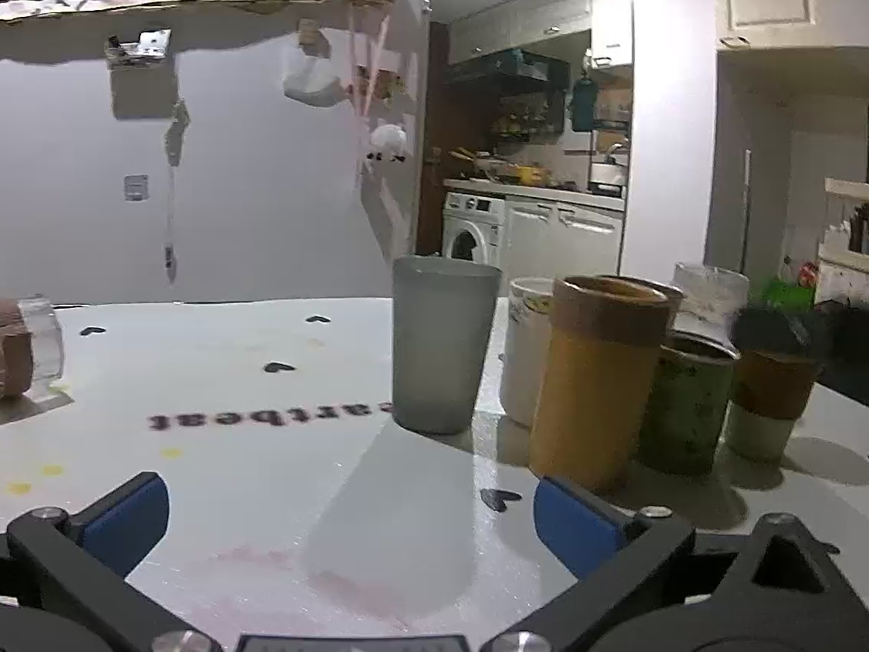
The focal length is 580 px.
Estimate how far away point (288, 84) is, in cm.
120.8
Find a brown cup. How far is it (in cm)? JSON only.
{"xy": [607, 322], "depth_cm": 28.7}
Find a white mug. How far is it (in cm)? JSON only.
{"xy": [530, 295], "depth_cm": 37.8}
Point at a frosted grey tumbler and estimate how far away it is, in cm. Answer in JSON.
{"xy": [444, 302], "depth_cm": 36.2}
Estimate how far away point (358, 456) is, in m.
0.357
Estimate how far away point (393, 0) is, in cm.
119.1
